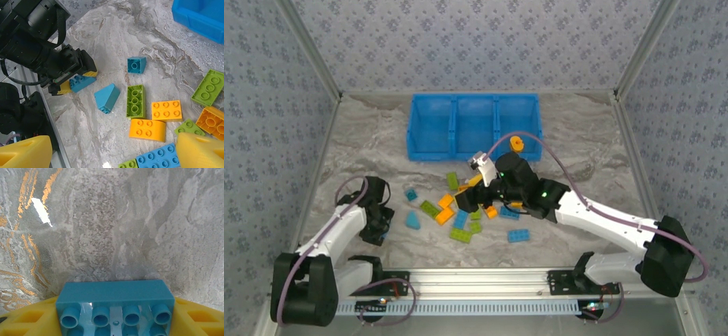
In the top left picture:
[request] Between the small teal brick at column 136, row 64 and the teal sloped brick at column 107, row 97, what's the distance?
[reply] ~93 millimetres
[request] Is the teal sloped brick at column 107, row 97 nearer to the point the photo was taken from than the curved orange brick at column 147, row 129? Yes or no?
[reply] No
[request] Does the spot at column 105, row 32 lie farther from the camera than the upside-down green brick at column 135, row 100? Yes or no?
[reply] Yes
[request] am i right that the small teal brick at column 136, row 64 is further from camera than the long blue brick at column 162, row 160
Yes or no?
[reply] Yes
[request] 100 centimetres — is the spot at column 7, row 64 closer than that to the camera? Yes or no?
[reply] Yes
